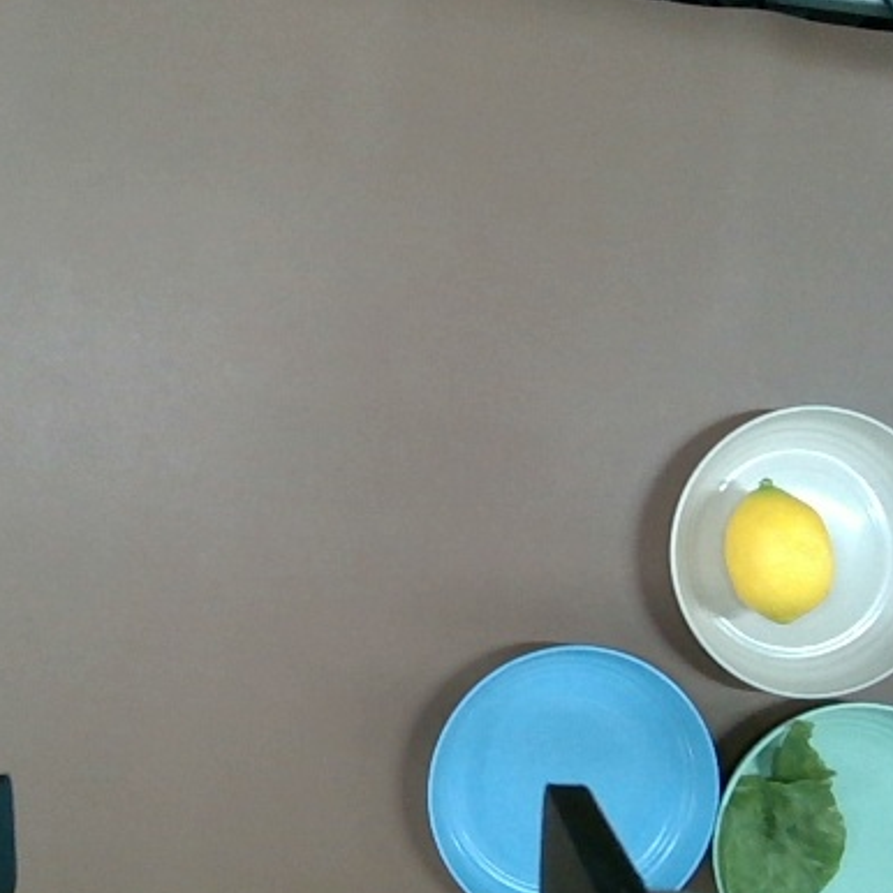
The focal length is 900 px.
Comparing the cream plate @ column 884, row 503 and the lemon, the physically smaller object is the lemon.
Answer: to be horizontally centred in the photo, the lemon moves left.
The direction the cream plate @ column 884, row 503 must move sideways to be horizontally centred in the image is left.
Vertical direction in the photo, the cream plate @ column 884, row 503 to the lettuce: down.
